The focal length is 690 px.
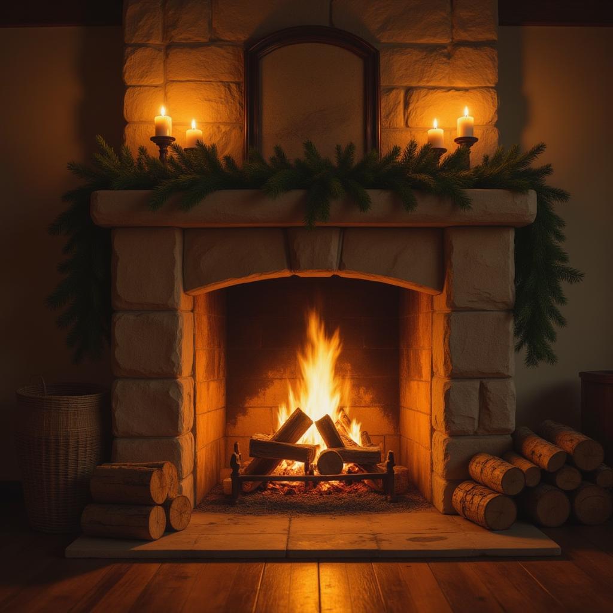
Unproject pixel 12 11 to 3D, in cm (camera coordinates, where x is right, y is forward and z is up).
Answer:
(-150, 354, 151)

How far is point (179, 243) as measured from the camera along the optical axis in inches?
114

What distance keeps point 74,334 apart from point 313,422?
1.25m

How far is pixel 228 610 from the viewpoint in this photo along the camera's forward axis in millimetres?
2023

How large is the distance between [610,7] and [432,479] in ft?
8.38

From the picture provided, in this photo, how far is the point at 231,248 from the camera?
2.92m

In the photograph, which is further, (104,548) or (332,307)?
(332,307)

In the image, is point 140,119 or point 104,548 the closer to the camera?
point 104,548

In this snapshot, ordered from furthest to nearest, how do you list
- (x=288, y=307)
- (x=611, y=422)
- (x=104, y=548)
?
1. (x=288, y=307)
2. (x=611, y=422)
3. (x=104, y=548)

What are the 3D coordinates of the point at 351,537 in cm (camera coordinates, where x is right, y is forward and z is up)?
(17, 259, -87)

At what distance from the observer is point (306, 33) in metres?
3.18

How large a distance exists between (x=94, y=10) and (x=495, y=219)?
2.28 meters

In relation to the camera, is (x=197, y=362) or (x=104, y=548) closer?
(x=104, y=548)

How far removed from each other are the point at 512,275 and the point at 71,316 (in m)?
1.88

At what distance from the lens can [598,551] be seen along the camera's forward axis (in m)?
2.53

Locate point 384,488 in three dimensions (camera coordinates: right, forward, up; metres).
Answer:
(0.36, 3.20, -0.84)

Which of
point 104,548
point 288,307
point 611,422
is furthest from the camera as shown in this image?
point 288,307

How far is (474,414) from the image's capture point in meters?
2.93

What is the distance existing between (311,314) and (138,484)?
1424 mm

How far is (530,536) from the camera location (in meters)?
2.62

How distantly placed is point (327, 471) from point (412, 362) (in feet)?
2.29

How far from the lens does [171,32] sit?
3.20 metres

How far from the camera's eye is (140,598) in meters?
2.11
